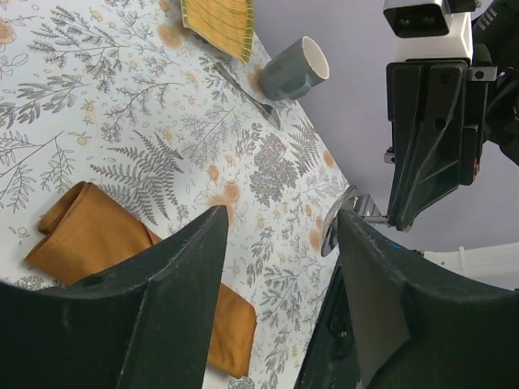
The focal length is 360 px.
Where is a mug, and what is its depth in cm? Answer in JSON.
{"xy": [301, 67], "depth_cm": 60.4}
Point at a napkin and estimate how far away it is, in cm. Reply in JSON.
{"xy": [92, 234], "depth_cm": 30.9}
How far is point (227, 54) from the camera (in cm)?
62.0
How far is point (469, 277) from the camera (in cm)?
52.5
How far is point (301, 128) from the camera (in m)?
0.74
